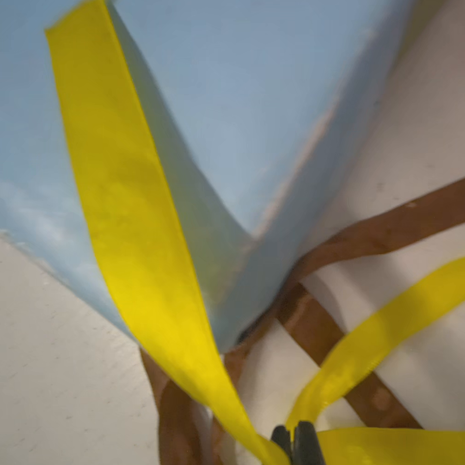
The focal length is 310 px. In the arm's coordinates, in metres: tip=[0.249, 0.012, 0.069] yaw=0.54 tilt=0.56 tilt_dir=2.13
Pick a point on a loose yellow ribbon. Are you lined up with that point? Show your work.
Loose yellow ribbon: pixel (138, 205)
Where the gripper would land: (266, 376)
Gap right in the picture ≈ -0.034 m
Gap up in the picture ≈ 0.062 m
Picture right, in the arm's axes = (cos(yaw), sin(yaw)) = (cos(0.54), sin(0.54)) = (0.858, 0.514)
Picture up, in the arm's axes = (-sin(yaw), cos(yaw)) = (-0.514, 0.858)
Move = gap right × picture right + gap up × picture up = -0.034 × (0.858, 0.514) + 0.062 × (-0.514, 0.858) = (-0.061, 0.036) m
New position = tip + move = (0.249, 0.012) + (-0.061, 0.036) = (0.188, 0.048) m
Length of the move = √((-0.061)² + 0.036²) = 0.071 m
Lined up (within 0.02 m)? 0.071 ≥ 0.02, so no
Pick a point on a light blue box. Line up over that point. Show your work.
Light blue box: pixel (239, 96)
Where the gripper would land: (266, 376)
Gap right in the picture ≈ -0.007 m
Gap up in the picture ≈ 0.093 m
Picture right, in the arm's axes = (cos(yaw), sin(yaw)) = (cos(0.54), sin(0.54)) = (0.858, 0.514)
Picture up, in the arm's axes = (-sin(yaw), cos(yaw)) = (-0.514, 0.858)
Move = gap right × picture right + gap up × picture up = -0.007 × (0.858, 0.514) + 0.093 × (-0.514, 0.858) = (-0.054, 0.076) m
New position = tip + move = (0.249, 0.012) + (-0.054, 0.076) = (0.195, 0.088) m
Length of the move = √((-0.054)² + 0.076²) = 0.093 m
Lined up before the move (within 0.02 m)? 0.093 ≥ 0.02, so no
